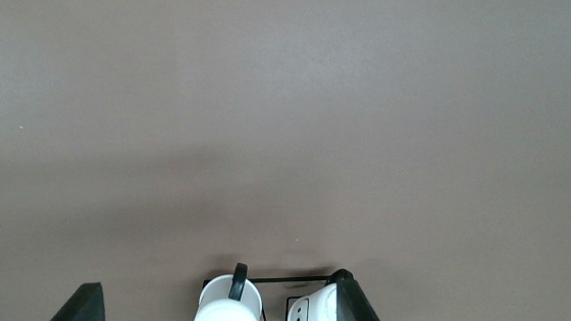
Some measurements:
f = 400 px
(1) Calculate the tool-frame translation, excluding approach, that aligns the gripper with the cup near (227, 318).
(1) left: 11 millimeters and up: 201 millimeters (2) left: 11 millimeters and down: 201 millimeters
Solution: (2) left: 11 millimeters and down: 201 millimeters
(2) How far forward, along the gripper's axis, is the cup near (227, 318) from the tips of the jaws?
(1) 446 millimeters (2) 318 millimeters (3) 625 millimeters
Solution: (2) 318 millimeters
